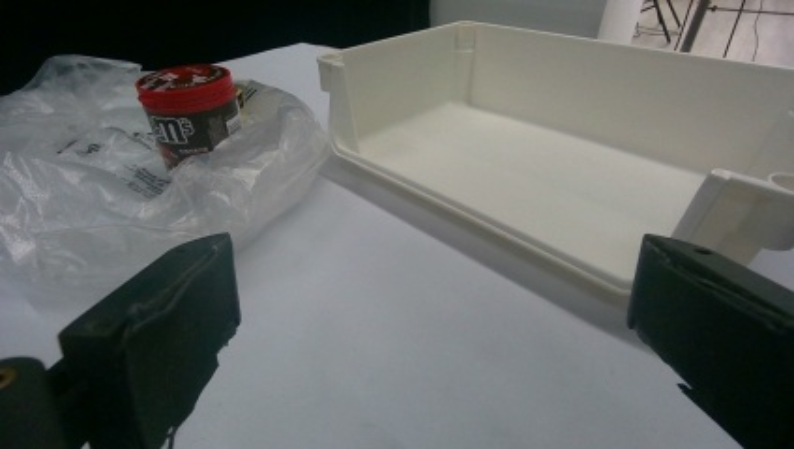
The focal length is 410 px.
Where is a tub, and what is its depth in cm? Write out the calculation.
Location: (188, 113)
Opposite edges: (151, 123), (237, 88)
Span in pixels = sqrt((237 - 151)^2 + (123 - 88)^2) = 93 px
True span: about 6.5 cm
Distance = focal length * true span / span in pixels = 410 * 6.5 / 93 = 28.7 cm
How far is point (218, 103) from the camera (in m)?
0.29
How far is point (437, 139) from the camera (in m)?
0.37
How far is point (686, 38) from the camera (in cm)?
137.1
